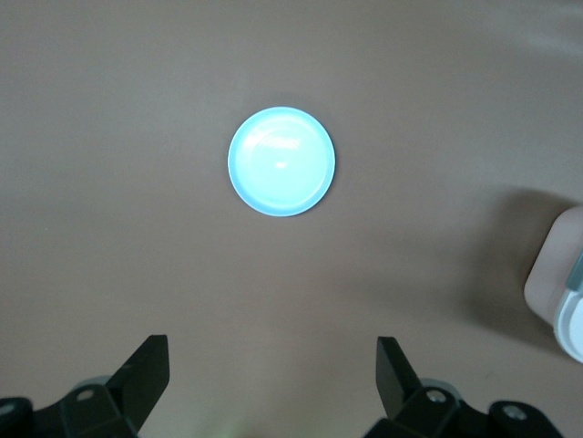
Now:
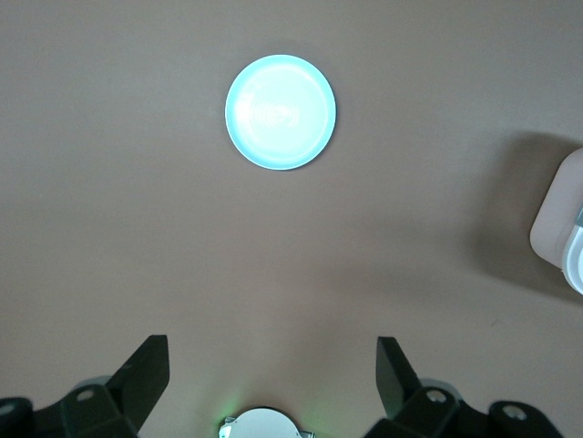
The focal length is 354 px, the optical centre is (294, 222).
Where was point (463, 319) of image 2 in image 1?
[457, 370]
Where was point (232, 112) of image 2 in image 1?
[235, 159]
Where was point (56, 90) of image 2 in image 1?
[68, 131]
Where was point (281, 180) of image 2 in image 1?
[279, 225]
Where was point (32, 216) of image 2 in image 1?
[36, 249]
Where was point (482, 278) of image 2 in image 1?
[476, 330]
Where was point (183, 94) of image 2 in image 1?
[189, 139]
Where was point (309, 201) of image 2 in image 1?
[306, 246]
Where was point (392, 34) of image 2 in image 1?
[391, 91]
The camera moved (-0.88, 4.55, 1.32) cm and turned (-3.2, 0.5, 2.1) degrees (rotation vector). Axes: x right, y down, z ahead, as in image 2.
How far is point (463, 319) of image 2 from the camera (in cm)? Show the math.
Same point in image 1: (457, 370)
Lens distortion: small
Corrected for the turn = (457, 370) rotated by (3.2, -0.5, -2.1) degrees = (455, 341)
Shift in y = 341 - 319 = 22 px
Pixels from centre = 341 - 222 = 119 px
Depth = (focal length × move down - pixels from centre × move ahead) / shift = (354 × 4.55 - 119 × 1.32) / 22 = (1610.7 - 157.08) / 22 = 1453.62 / 22 = 66.1 cm
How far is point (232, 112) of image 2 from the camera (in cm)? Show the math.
Same point in image 1: (235, 159)
Lens distortion: small
Corrected for the turn = (235, 159) rotated by (3.2, -0.5, -2.1) degrees = (228, 141)
Shift in y = 141 - 112 = 29 px
Pixels from centre = 141 - 222 = -81 px
Depth = (focal length × move down - pixels from centre × move ahead) / shift = (354 × 4.55 - (-81) × 1.32) / 29 = (1610.7 - (-106.92)) / 29 = 1717.62 / 29 = 59.2 cm
